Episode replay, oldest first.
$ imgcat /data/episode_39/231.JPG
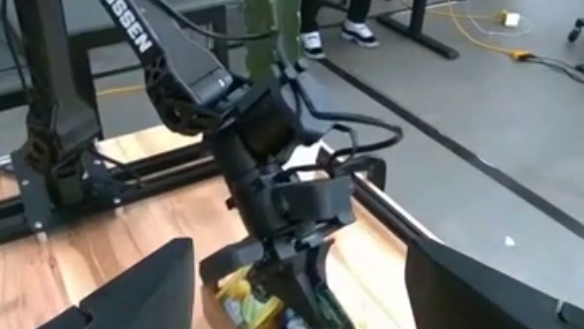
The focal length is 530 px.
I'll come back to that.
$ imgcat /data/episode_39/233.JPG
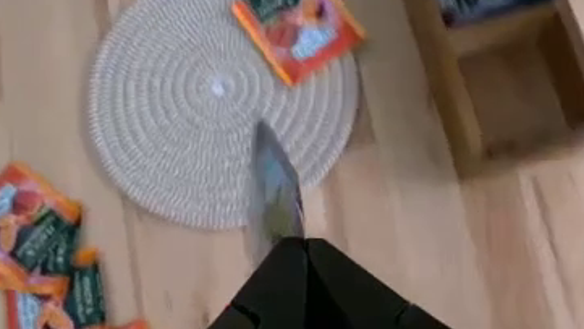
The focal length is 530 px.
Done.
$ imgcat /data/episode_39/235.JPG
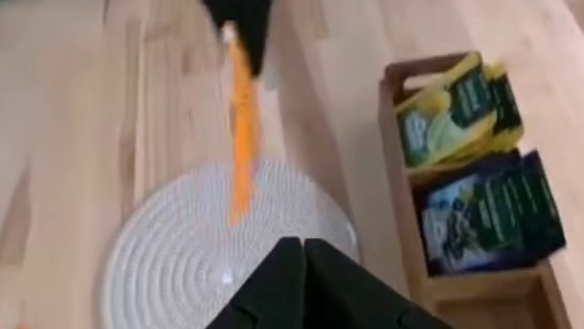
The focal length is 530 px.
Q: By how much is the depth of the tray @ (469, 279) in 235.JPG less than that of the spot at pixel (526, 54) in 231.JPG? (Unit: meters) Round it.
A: 3.0 m
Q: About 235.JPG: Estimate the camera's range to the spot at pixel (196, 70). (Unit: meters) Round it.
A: around 0.5 m
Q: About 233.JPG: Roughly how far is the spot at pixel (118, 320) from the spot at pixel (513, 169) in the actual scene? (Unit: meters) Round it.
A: around 0.3 m
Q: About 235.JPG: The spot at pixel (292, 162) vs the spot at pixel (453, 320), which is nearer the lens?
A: the spot at pixel (453, 320)
